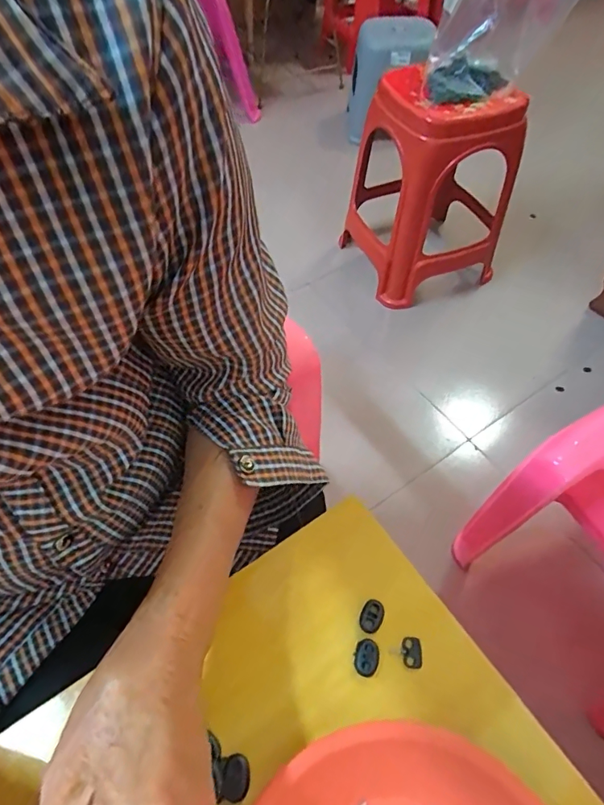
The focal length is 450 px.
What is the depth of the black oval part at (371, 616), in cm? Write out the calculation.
Edge pixels: (371, 599), (371, 634)
Actual size ≈ 2.4 cm
Size in pixels = 634 − 599 = 35 px
Distance from the camera = focal length × actual size ÷ size in pixels = 450 × 2.4 ÷ 35 = 30.9 cm
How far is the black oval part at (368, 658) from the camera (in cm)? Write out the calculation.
Edge pixels: (366, 638), (366, 677)
Actual size ≈ 2.6 cm
Size in pixels = 677 − 638 = 39 px
Distance from the camera = focal length × actual size ÷ size in pixels = 450 × 2.6 ÷ 39 = 30.0 cm
